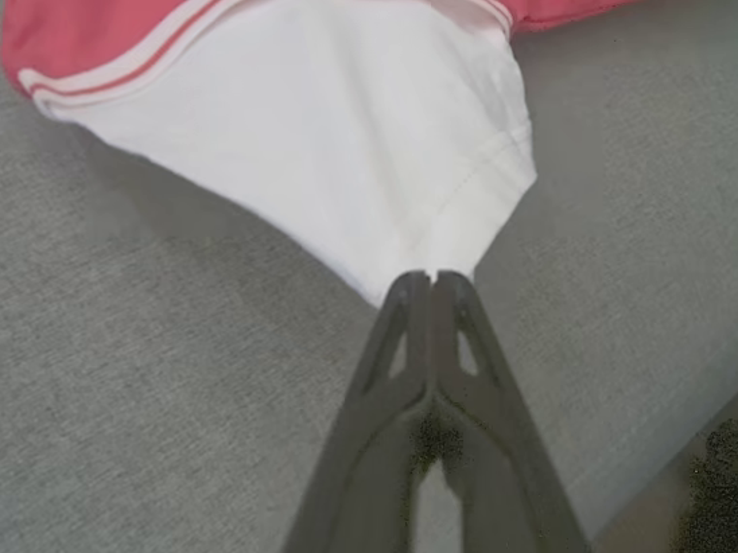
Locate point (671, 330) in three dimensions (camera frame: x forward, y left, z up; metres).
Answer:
(0.259, -0.123, -0.022)

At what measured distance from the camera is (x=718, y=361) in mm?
268

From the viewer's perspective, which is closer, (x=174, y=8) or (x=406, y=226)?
(x=406, y=226)

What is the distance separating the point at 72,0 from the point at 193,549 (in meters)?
0.160

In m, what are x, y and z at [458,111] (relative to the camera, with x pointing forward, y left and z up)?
(0.161, -0.022, 0.041)

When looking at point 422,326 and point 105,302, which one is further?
point 105,302

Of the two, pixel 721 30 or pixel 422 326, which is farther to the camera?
pixel 721 30

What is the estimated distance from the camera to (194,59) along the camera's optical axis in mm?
178

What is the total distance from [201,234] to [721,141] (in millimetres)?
237

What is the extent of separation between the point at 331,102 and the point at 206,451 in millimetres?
103

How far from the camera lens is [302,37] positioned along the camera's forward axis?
0.172 metres

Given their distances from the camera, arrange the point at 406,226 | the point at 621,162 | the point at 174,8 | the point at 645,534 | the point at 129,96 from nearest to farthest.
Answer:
the point at 406,226 < the point at 129,96 < the point at 174,8 < the point at 621,162 < the point at 645,534

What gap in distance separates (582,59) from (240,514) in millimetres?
222

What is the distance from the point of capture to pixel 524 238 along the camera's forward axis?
241 mm

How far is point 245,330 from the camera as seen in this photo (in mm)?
202

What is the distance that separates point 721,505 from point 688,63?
453mm

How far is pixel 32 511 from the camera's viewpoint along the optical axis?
17.4 cm

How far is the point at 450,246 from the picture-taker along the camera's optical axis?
132mm

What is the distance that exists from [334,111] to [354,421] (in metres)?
0.096

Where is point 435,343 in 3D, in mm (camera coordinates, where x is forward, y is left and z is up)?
(87, -9, -9)

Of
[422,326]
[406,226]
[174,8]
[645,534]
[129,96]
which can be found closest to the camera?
[422,326]

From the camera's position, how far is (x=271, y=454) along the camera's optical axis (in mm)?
195

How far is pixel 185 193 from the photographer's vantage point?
0.683 ft
